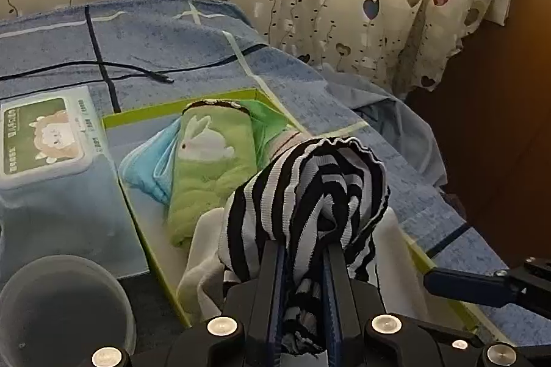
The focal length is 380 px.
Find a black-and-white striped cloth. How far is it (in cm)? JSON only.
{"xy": [323, 192], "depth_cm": 12.3}
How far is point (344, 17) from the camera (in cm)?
79.3
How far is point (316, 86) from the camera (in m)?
0.444
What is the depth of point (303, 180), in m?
0.122
